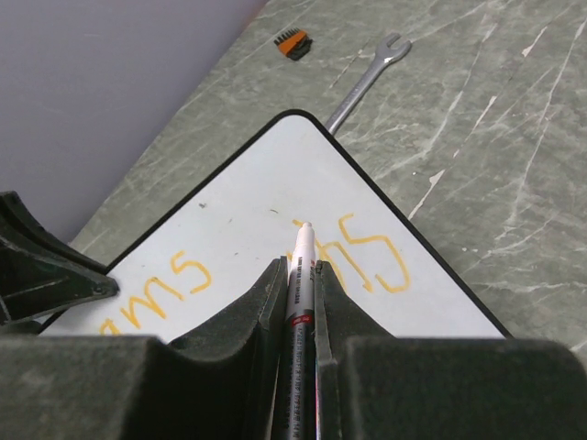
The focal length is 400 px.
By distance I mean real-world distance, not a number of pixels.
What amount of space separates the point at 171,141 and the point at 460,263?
1.757 ft

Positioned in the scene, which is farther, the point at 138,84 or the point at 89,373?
the point at 138,84

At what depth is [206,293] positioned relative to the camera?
35.0 cm

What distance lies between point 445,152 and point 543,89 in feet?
0.415

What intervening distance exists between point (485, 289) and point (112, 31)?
66.9 centimetres

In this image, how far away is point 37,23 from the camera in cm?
59.0

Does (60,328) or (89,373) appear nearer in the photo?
(89,373)

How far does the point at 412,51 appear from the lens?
0.540 metres

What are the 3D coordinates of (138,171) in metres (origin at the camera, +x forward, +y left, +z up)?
(0.725, 0.275, 0.086)

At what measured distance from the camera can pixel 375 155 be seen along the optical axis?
1.627 feet

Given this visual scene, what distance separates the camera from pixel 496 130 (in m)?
0.432

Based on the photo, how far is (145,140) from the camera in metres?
0.774

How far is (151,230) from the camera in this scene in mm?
368

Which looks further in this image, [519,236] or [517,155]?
[517,155]

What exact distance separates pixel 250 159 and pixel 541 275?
28.6 cm

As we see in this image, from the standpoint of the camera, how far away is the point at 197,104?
28.65 inches

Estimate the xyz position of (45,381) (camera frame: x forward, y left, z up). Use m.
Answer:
(0.033, 0.020, -0.013)
